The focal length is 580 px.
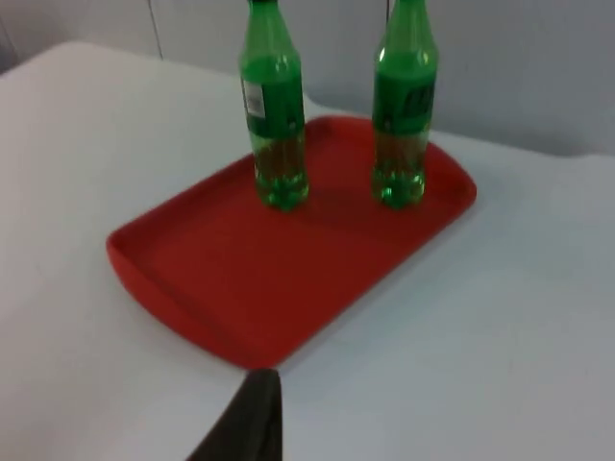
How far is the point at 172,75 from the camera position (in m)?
0.940

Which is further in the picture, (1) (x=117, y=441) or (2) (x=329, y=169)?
(2) (x=329, y=169)

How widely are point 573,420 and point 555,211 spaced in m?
0.263

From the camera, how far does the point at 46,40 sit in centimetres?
110.6

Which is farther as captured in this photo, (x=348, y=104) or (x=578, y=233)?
(x=348, y=104)

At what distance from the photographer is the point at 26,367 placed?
1.732 feet

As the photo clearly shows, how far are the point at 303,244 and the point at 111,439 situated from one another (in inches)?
10.55

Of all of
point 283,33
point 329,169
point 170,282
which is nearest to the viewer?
point 283,33

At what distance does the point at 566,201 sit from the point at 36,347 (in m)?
0.569

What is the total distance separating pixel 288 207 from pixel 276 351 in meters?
0.205

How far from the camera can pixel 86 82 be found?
3.079ft

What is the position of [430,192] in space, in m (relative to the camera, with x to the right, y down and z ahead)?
(0.144, -0.064, 0.682)

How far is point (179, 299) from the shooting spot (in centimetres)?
57.7

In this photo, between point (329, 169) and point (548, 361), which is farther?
point (329, 169)

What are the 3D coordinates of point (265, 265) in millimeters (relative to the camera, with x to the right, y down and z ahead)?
(-42, 19, 606)

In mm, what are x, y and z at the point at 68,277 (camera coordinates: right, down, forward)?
(-246, 31, 611)

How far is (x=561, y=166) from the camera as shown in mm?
707

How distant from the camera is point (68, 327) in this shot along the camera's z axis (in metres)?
0.560

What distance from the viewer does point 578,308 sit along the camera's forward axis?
0.545m

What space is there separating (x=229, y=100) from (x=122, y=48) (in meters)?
0.278

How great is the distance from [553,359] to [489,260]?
4.97 inches

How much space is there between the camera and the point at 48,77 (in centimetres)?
95.7

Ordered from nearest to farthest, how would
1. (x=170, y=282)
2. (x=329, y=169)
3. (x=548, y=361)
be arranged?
(x=548, y=361)
(x=170, y=282)
(x=329, y=169)
